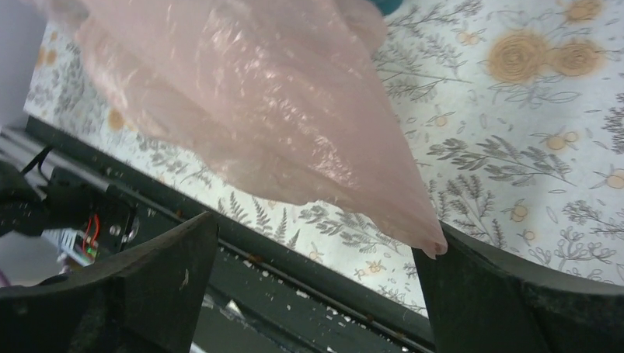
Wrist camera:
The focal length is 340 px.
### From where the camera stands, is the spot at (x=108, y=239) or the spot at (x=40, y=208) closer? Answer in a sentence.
The spot at (x=108, y=239) and the spot at (x=40, y=208) differ in depth, and the closer of them is the spot at (x=40, y=208).

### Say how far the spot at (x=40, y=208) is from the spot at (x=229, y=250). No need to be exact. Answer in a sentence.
The distance separating the spot at (x=40, y=208) and the spot at (x=229, y=250) is roughly 24 centimetres.

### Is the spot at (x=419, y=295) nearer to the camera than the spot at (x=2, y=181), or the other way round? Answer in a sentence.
Looking at the spot at (x=2, y=181) and the spot at (x=419, y=295), what sits nearer the lens is the spot at (x=419, y=295).

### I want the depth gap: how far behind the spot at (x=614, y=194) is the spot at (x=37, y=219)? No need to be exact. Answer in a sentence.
Behind the spot at (x=614, y=194), at a greater camera distance, sits the spot at (x=37, y=219), by 16 centimetres.

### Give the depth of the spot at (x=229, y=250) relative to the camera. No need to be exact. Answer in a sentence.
Measured from the camera, the spot at (x=229, y=250) is 39 centimetres away.

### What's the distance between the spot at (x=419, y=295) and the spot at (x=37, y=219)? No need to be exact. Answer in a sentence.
A string stretched from the spot at (x=419, y=295) to the spot at (x=37, y=219) would measure 45 centimetres.

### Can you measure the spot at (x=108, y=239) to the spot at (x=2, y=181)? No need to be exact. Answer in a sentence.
Between the spot at (x=108, y=239) and the spot at (x=2, y=181), the distance is 14 centimetres.

